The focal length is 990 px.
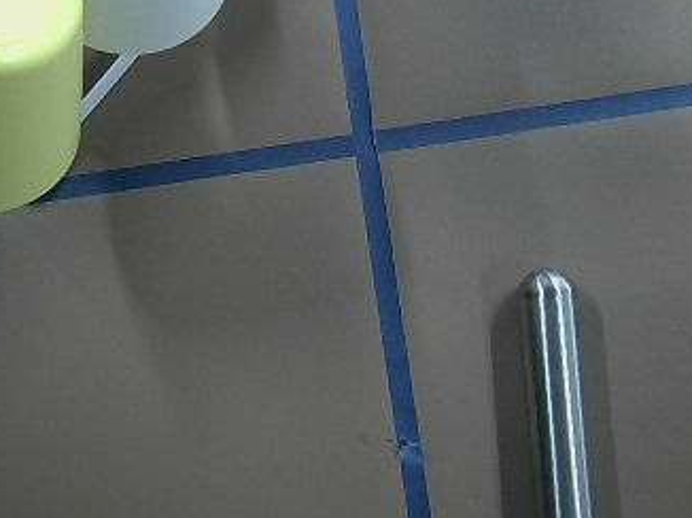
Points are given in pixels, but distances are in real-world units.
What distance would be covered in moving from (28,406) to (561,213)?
24.5 cm

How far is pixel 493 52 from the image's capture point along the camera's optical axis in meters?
0.429

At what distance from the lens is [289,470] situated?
42.4 centimetres

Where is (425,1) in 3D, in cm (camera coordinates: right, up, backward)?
(3.4, 11.2, -42.9)

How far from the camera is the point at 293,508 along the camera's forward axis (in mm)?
424

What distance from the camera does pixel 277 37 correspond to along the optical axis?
0.429 meters

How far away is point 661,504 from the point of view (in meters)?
0.424

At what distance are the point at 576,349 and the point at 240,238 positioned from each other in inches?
5.85

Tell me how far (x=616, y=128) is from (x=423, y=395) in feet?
0.464

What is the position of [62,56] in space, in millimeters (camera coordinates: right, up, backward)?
(-84, 60, -289)

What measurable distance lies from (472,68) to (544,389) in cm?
14.0

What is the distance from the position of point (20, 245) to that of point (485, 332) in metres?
0.205

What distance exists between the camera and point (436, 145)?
1.403 feet

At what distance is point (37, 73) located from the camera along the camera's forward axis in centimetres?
28.3

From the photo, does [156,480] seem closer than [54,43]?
No

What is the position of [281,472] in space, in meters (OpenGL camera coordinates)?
(-0.028, -0.092, -0.424)

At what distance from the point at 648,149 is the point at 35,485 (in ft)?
0.988

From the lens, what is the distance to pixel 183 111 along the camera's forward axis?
1.404 ft

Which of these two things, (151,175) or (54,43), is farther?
(151,175)

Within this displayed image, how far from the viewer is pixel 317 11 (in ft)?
1.407
